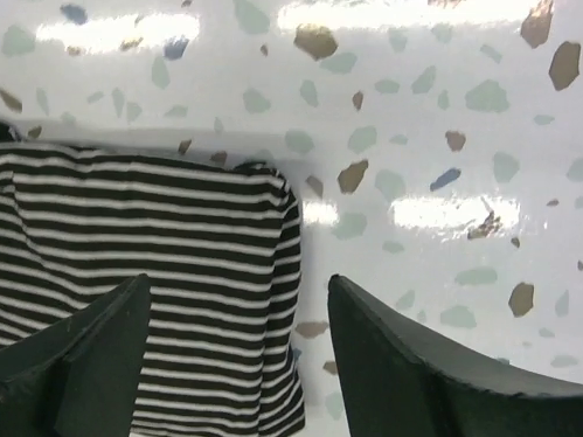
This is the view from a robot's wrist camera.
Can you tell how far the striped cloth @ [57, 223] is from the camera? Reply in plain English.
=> Roughly 24.5 centimeters from the viewpoint.
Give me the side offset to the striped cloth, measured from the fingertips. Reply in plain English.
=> Just about 9.7 centimeters left.
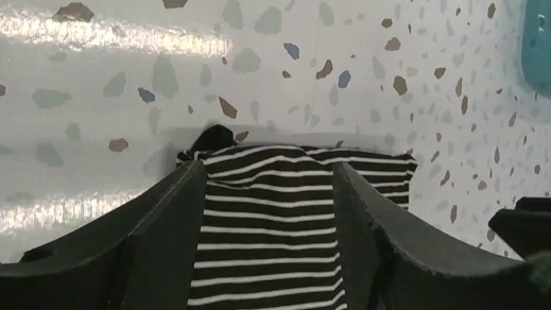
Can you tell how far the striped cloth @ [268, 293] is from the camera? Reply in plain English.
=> Roughly 25.8 centimeters from the viewpoint.
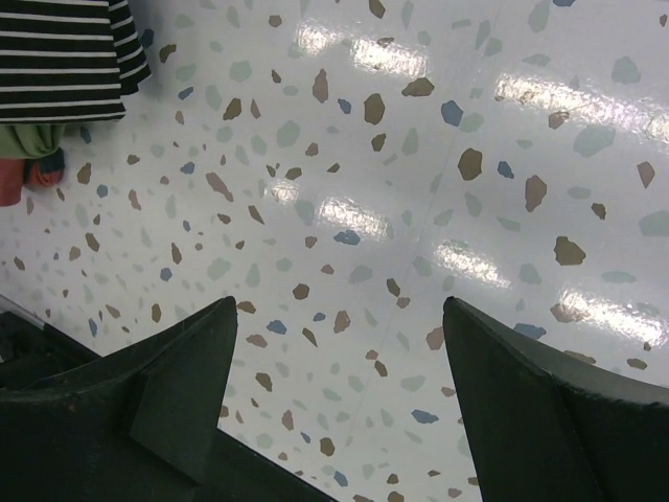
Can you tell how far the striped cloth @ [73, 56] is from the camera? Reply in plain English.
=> Roughly 26.9 centimeters from the viewpoint.
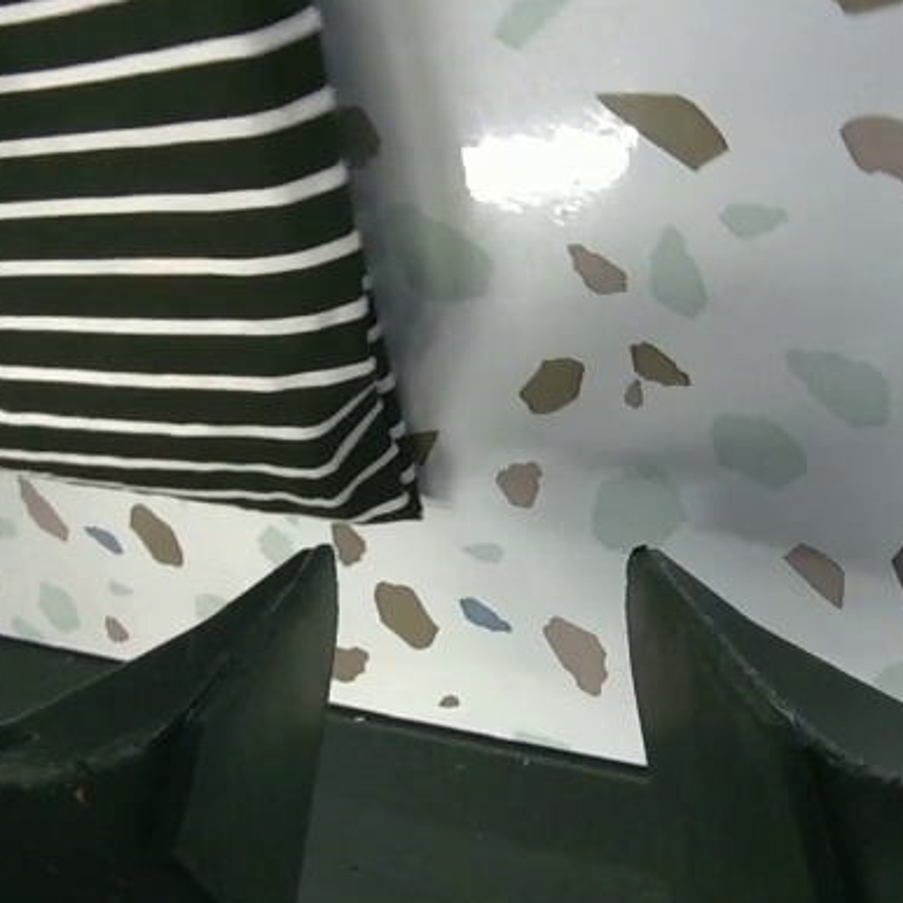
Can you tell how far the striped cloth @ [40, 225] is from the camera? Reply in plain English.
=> Roughly 15.8 centimeters from the viewpoint.
